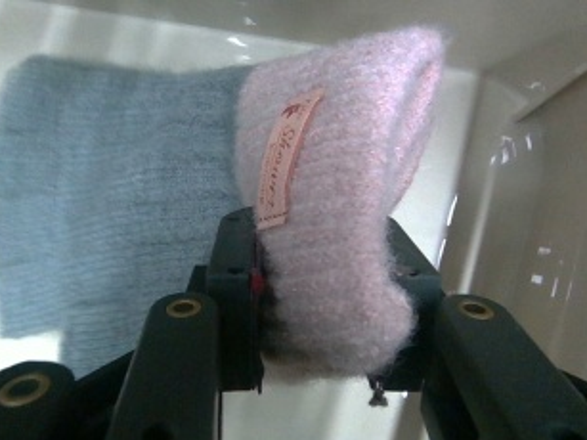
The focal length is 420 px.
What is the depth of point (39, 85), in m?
0.142
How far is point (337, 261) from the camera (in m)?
0.077
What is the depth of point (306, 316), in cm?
8.0
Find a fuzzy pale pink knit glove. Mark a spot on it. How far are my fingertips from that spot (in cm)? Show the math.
Where the fingertips would meet: pixel (301, 257), depth ≈ 11.4 cm
Fuzzy pale pink knit glove: pixel (341, 316), depth ≈ 7.6 cm
Forward = object depth - fingertip depth = 7.6 - 11.4 = -3.8 cm
Right of the fingertips ≈ 0.4 cm
Down from the fingertips ≈ 0.8 cm
Straight-line distance = √(forward² + right² + down²) = √((-3.8)² + 0.4² + 0.8²) = 3.9 cm
